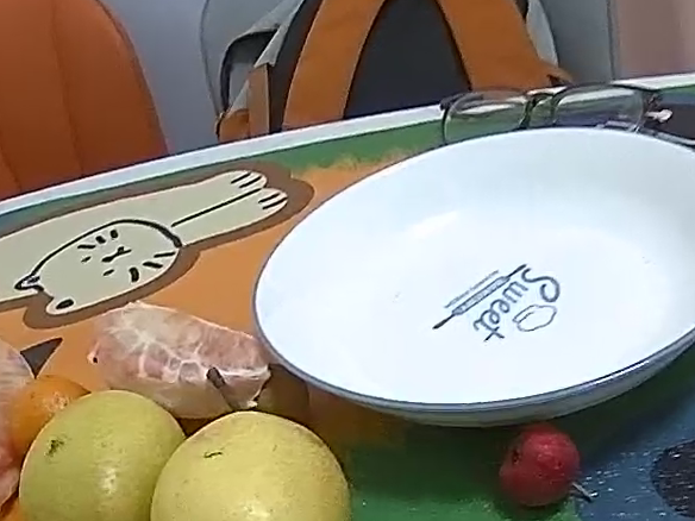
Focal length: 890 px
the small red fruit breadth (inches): 1.0
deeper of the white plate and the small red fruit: white plate
